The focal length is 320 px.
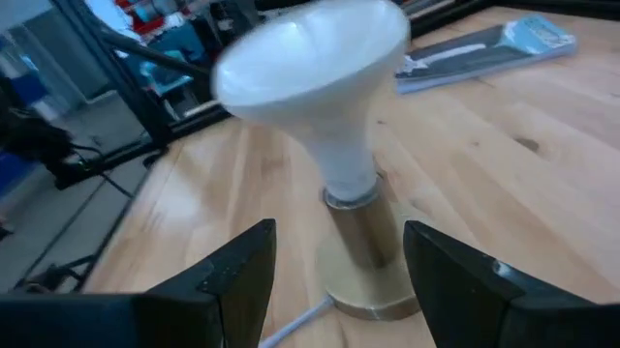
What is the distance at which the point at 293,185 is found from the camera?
370 mm

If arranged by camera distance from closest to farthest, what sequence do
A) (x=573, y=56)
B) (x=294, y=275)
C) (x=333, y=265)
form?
(x=333, y=265) < (x=294, y=275) < (x=573, y=56)

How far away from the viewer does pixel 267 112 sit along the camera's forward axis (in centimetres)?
12.4

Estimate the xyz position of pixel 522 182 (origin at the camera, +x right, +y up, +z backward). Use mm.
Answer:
(170, -6, -250)

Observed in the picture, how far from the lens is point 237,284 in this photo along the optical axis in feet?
0.22

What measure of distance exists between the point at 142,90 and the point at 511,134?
63.0 centimetres

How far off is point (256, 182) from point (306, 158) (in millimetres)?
72

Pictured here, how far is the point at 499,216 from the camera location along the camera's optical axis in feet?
0.77

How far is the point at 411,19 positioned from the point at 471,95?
346 millimetres

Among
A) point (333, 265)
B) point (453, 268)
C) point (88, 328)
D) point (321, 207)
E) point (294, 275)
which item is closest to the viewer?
point (88, 328)

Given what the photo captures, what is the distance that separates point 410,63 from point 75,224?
278.8 centimetres

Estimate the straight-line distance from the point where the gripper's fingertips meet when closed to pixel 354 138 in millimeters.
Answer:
61

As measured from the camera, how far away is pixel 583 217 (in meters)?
0.21

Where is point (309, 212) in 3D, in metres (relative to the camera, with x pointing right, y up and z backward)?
(-0.001, -0.038, -0.320)

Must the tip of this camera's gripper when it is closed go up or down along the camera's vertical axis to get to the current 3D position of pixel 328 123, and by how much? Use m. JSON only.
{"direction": "up", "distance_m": 0.041}

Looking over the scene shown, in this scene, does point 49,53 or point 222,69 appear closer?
point 222,69

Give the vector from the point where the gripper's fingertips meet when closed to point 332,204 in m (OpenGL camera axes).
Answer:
(0.003, 0.000, -0.084)

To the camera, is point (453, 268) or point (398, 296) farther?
point (398, 296)

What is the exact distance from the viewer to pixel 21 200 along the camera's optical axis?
11.180 feet

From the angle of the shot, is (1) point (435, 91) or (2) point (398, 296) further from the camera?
(1) point (435, 91)

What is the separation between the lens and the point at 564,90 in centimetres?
32.1

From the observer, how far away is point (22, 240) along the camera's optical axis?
254.3 centimetres

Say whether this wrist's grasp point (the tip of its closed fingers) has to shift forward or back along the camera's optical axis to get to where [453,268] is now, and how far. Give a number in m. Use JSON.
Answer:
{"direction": "back", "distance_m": 0.034}

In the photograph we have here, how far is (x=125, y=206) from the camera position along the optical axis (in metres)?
0.50

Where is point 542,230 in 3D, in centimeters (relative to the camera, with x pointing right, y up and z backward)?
(15.8, -3.8, -21.2)

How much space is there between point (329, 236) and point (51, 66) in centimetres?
448.6

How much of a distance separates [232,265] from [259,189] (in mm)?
324
